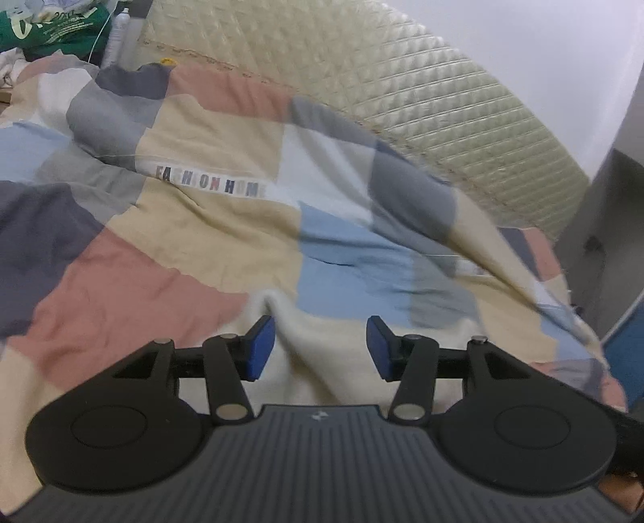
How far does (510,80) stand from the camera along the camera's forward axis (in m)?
0.801

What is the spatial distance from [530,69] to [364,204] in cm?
97.0

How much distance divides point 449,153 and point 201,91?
0.746m

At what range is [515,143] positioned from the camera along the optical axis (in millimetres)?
841

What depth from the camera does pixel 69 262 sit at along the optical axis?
20.6cm

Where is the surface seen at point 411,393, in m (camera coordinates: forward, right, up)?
(0.066, 0.022, -0.035)

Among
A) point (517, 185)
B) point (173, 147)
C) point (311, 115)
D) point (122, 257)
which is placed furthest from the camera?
point (517, 185)

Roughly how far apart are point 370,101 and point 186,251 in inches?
27.48

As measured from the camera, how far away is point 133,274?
0.827 feet

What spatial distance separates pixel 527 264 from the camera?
69.8cm

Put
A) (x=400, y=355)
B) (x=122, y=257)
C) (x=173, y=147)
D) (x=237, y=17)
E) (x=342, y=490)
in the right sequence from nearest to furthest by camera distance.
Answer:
(x=342, y=490)
(x=400, y=355)
(x=122, y=257)
(x=173, y=147)
(x=237, y=17)

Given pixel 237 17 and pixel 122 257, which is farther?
pixel 237 17

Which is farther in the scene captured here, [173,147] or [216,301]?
[173,147]

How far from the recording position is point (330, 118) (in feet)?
1.627

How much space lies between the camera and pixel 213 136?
1.404ft

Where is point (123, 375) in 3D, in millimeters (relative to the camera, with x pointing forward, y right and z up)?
(69, -59, -36)

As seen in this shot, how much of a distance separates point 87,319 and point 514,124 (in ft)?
3.817

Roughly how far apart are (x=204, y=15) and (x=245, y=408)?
0.924m

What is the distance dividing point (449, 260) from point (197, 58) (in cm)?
80.7

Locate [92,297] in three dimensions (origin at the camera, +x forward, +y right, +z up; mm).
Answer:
(204, -200, -39)

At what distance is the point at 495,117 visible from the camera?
0.799m

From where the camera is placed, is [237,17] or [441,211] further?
[237,17]

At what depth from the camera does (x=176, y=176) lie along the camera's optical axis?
351 mm
